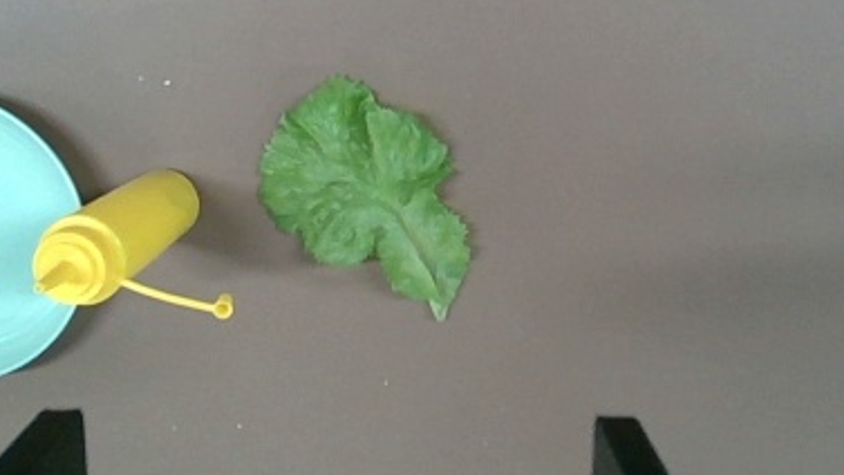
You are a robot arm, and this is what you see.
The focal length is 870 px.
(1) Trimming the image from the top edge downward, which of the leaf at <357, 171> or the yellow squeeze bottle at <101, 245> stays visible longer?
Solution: The yellow squeeze bottle.
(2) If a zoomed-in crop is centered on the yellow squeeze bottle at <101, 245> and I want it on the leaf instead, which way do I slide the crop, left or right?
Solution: Right.
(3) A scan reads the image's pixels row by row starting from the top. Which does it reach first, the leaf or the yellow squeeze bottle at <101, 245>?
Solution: The leaf.
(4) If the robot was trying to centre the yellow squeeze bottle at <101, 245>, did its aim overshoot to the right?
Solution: Yes.
